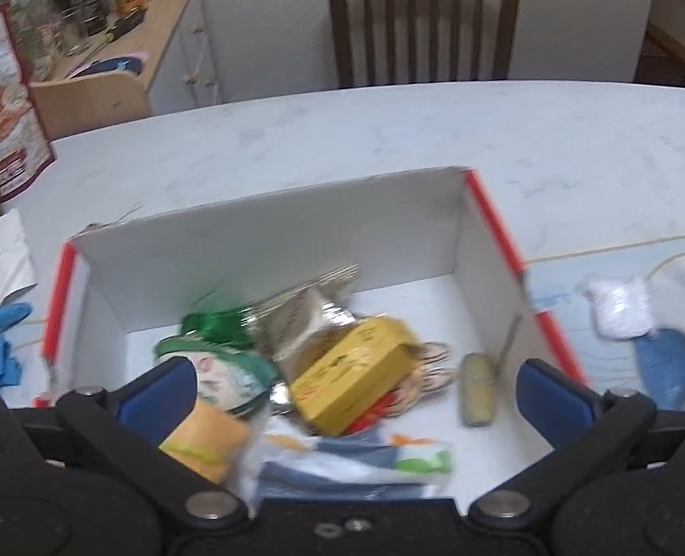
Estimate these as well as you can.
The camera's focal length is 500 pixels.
- Depth check: is pixel (x=560, y=38) in front of pixel (x=210, y=365) from the camera's point of view? Yes or no?
- no
- Depth check: is pixel (x=501, y=96) in front of pixel (x=660, y=7) from the camera's point of view? Yes or no?
- yes
- Depth check: is pixel (x=218, y=11) in front of pixel (x=101, y=187) from the camera's point of view? Yes or no?
- no
- what is distance of pixel (x=404, y=387) to the camera
- 304 mm or so.
- need distance pixel (x=210, y=365) to pixel (x=218, y=11)
- Somewhere around 1035 mm.
- What is the Euclidean distance between pixel (x=660, y=7) and pixel (x=101, y=187)?
- Close to 3183 mm.
